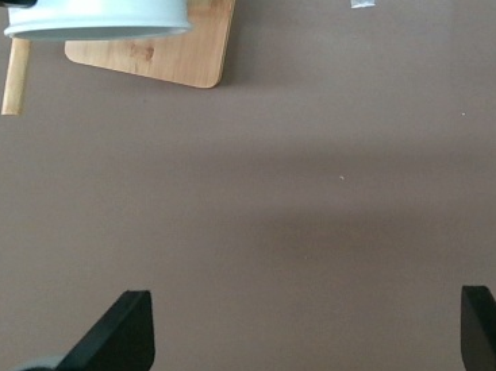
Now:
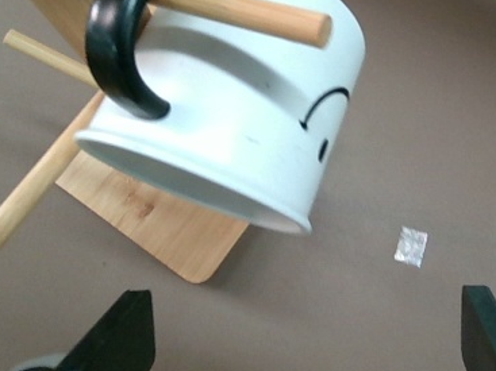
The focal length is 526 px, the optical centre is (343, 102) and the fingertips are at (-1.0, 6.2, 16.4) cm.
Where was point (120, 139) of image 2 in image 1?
[28, 25]
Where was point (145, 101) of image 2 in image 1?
out of view
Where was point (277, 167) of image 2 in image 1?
[129, 0]
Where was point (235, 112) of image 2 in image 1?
out of view
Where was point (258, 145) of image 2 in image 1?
out of view
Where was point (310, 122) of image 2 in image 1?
out of view
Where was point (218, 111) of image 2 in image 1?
out of view
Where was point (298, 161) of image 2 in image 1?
out of view
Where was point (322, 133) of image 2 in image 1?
out of view
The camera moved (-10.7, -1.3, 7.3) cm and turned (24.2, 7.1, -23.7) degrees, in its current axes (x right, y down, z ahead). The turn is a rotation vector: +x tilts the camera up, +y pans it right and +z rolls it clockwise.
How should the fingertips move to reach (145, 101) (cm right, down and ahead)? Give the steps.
Match in image 1: out of view, so can't triangulate
Depth by eye ≈ 15.6 cm
Right of the camera = (x - centre x) × depth / focal length = (145 - 343) × 15.6 / 526 = -5.9 cm
Down from the camera = (y - centre y) × depth / focal length = (101 - 102) × 15.6 / 526 = 0.0 cm
Offset = (right, down, depth) - fingertips = (-5.9, 0.0, 15.6) - (-1.0, 6.2, 16.4) = (-4.9, -6.2, -0.8) cm
Would closing now pinch that exact spot? no
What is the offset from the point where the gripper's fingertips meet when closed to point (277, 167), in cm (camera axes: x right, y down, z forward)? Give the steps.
Match in image 1: (129, 0)
Lens distortion: small
With the camera's turn undone = (129, 0) rotated by (-24.2, -7.1, 23.7) degrees = (73, 125)
Disparity in x = 73 - 277 = -204 px
Pixels from centre = 73 - 343 = -270 px
Depth = (focal length × move right - pixels from centre × move ahead) / disparity = (526 × (-10.7) - (-270) × 7.3) / (-204) = (-5628.2 - (-1971)) / (-204) = -3657.2 / (-204) = 17.9 cm
Right of the camera = (x - centre x) × depth / focal length = (277 - 343) × 17.9 / 526 = -2.2 cm
Down from the camera = (y - centre y) × depth / focal length = (167 - 102) × 17.9 / 526 = 2.2 cm
Offset = (right, down, depth) - fingertips = (-2.2, 2.2, 17.9) - (-1.0, 6.2, 16.4) = (-1.2, -4.0, 1.5) cm
Would closing now pinch that exact spot? no
